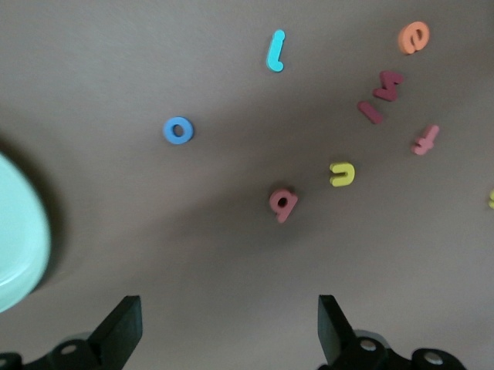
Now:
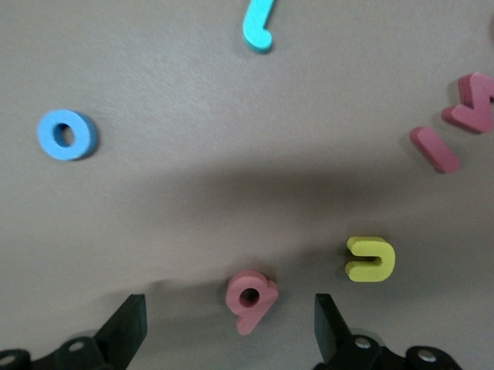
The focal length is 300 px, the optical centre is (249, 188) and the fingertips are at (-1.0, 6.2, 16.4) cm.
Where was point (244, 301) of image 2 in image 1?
[279, 205]
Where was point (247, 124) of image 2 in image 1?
[271, 111]
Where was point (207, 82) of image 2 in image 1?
[248, 91]
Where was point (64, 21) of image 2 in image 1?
[171, 68]
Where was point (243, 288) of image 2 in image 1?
[278, 198]
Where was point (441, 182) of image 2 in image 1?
[374, 128]
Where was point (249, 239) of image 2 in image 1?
[279, 172]
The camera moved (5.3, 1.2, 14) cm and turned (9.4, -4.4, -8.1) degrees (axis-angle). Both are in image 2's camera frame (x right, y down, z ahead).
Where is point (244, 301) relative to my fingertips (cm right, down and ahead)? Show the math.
In image 1: (279, 205)
Lens distortion: small
Without the rotation = (279, 205) rotated by (-9.4, 4.4, 8.1) degrees = (297, 262)
Disparity in x = 297 - 244 = 53 px
Pixels from centre = 297 - 249 = 48 px
Depth = (focal length · move right - pixels from centre · move ahead) / disparity = (300 · 5.3 - 48 · 14) / 53 = (1590 - 672) / 53 = 918 / 53 = 17.3 cm
Right of the camera = (x - centre x) · depth / focal length = (244 - 249) · 17.3 / 300 = -0.3 cm
Down from the camera = (y - centre y) · depth / focal length = (301 - 188) · 17.3 / 300 = 6.5 cm
From the fingertips = (right, down, depth) - fingertips = (-0.3, 6.5, 17.3) - (-1.0, 6.2, 16.4) = (0.7, 0.3, 0.9) cm
Is that point where the fingertips would close? maybe
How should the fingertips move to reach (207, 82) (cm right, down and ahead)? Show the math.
In image 1: (248, 91)
Lens distortion: small
Without the rotation = (248, 91) rotated by (-9.4, 4.4, 8.1) degrees = (280, 145)
Disparity in x = 280 - 207 = 73 px
Pixels from centre = 280 - 249 = 31 px
Depth = (focal length · move right - pixels from centre · move ahead) / disparity = (300 · 5.3 - 31 · 14) / 73 = (1590 - 434) / 73 = 1156 / 73 = 15.8 cm
Right of the camera = (x - centre x) · depth / focal length = (207 - 249) · 15.8 / 300 = -2.2 cm
Down from the camera = (y - centre y) · depth / focal length = (82 - 188) · 15.8 / 300 = -5.6 cm
From the fingertips = (right, down, depth) - fingertips = (-2.2, -5.6, 15.8) - (-1.0, 6.2, 16.4) = (-1.2, -11.8, -0.6) cm
Is that point where the fingertips would close? no
